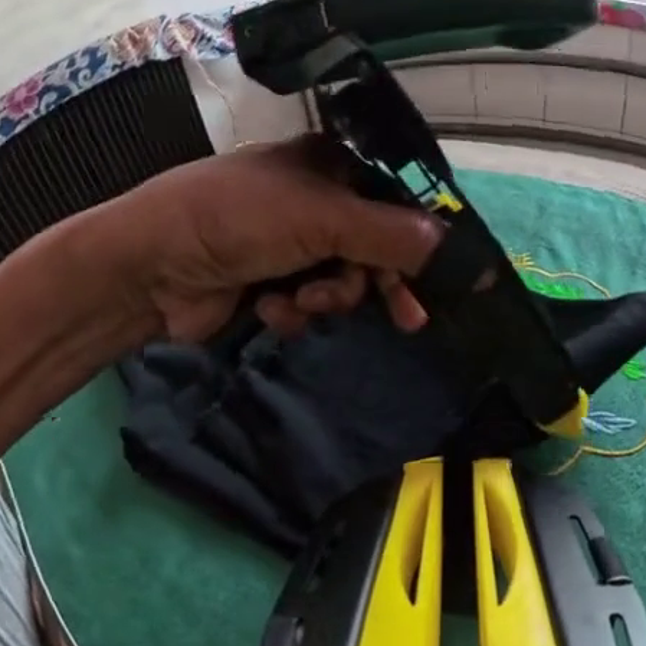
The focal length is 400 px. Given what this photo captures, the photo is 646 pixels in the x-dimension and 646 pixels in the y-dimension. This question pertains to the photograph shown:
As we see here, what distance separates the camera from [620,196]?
1.209 m

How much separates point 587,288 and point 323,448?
781 mm

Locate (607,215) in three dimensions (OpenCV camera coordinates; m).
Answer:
(0.868, -0.428, 1.125)

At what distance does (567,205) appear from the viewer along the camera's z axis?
4.004 ft

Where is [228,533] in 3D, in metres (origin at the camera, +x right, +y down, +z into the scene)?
(-0.208, 0.385, 0.728)

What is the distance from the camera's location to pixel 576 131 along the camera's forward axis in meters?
2.675

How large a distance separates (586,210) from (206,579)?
4.840 ft

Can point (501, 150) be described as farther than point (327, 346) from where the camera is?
Yes

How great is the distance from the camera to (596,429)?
59.3 cm

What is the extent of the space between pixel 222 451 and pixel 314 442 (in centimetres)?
22.4

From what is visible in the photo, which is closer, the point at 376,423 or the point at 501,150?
the point at 376,423

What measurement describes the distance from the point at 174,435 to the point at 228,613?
1.387 ft

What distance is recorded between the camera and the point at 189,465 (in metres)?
0.835

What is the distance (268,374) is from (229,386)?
0.095m

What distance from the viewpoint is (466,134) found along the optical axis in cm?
326.1

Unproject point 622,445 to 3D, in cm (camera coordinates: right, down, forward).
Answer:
(52.2, 18.5, 55.3)

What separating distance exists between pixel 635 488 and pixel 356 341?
0.658 metres

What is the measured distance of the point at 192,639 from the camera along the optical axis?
0.587 meters

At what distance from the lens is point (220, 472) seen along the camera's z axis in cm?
80.3

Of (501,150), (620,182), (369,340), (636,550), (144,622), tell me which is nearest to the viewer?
(636,550)

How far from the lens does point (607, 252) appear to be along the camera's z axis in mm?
1003

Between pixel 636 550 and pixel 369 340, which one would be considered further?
pixel 369 340

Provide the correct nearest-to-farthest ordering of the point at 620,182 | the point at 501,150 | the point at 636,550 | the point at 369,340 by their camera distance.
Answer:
the point at 636,550, the point at 369,340, the point at 620,182, the point at 501,150
